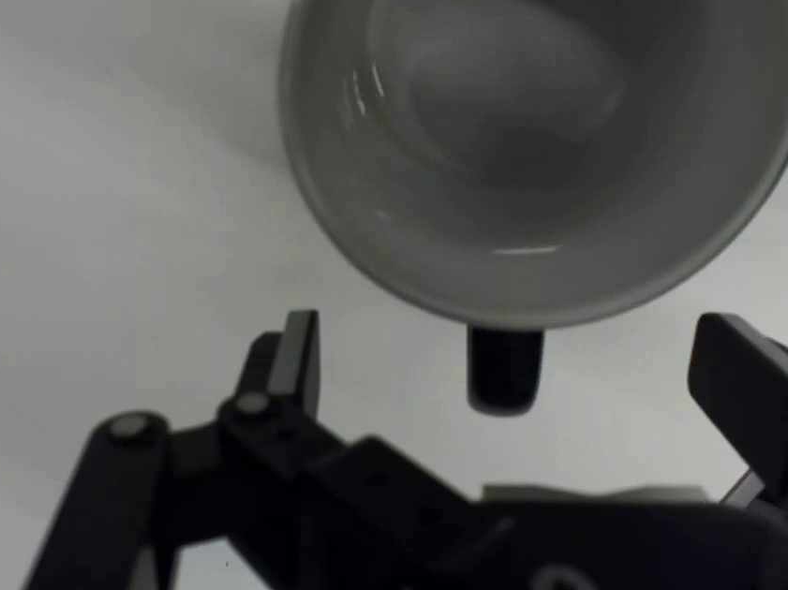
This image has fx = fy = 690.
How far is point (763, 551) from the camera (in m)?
0.086
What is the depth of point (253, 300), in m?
0.246
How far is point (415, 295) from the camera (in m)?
0.135
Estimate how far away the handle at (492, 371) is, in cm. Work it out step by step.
True size ~ 1.8 cm
Edges: (466, 369), (539, 375)
Size in pixels = sqrt((539 - 466)**2 + (375 - 369)**2) = 73 px
Distance from the camera = focal length * true size / size in pixels = 690 * 1.8 / 73 = 17.0 cm
